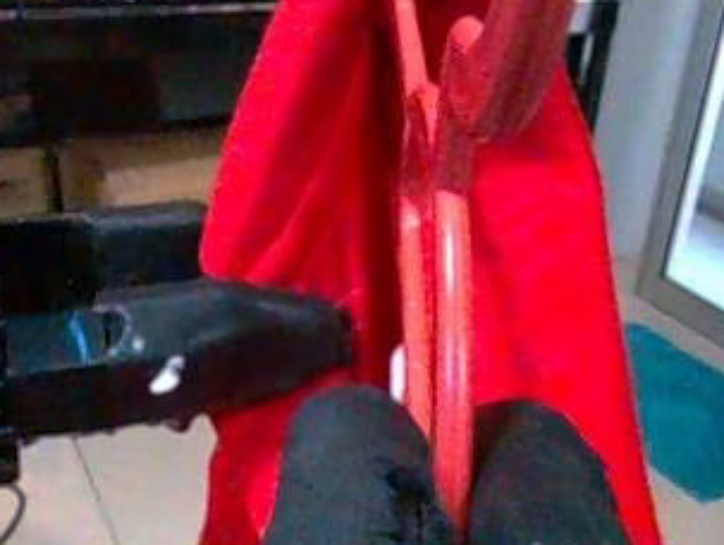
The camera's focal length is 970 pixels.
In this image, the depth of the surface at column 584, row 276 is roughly 16.6 cm.
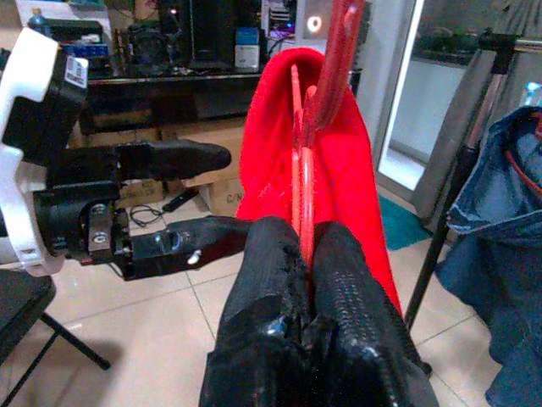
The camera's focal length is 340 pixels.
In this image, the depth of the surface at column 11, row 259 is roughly 16.4 cm.
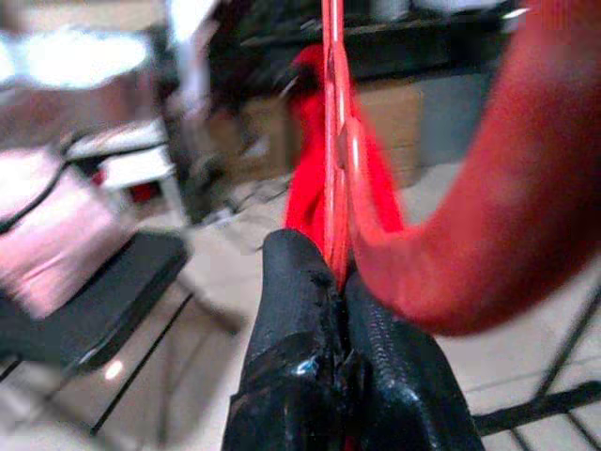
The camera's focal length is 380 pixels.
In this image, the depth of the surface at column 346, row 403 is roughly 6.1 cm.
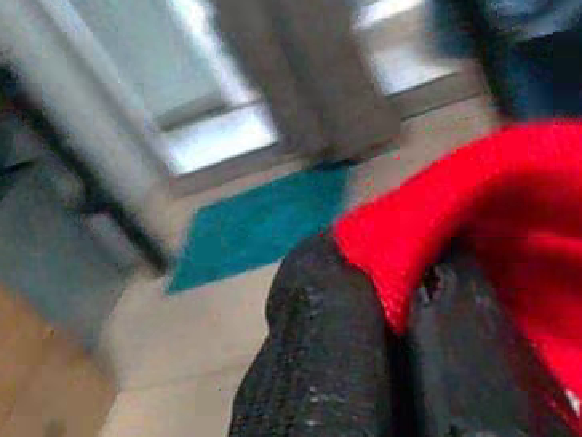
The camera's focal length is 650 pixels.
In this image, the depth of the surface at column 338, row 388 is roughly 6.0 cm.
